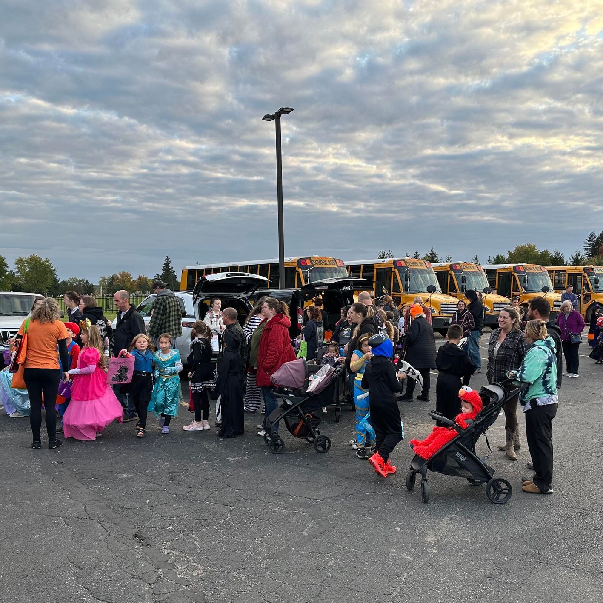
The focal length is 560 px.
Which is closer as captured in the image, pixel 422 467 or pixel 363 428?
pixel 422 467

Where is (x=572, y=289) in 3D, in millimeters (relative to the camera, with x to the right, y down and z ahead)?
(11966, -524, 24630)

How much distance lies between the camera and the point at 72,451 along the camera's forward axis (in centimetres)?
668

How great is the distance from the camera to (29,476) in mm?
5774

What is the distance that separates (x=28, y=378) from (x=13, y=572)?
3.22 m

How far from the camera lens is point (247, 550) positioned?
4.11m

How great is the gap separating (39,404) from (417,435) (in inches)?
192

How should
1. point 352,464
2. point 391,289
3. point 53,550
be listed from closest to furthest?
point 53,550, point 352,464, point 391,289

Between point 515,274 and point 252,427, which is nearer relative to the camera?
point 252,427

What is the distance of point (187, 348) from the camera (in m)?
11.1

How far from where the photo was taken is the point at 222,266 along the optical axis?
2527 centimetres

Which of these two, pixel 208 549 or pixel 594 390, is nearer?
pixel 208 549

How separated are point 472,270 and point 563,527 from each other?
72.0ft

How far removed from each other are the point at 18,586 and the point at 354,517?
2.55 meters

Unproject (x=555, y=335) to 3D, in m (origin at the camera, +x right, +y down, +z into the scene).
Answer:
(3.26, 0.44, 7.17)

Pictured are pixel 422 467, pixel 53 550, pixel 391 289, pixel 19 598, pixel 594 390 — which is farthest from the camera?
pixel 391 289

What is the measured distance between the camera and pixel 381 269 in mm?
23123

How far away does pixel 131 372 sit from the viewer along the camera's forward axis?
7.44m

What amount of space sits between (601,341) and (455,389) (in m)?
9.49

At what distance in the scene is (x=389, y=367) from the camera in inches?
231

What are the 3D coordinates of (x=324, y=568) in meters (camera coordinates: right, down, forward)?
(0.16, 1.85, 3.85)

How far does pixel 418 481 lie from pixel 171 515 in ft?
8.25

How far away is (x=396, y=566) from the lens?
3.88 meters
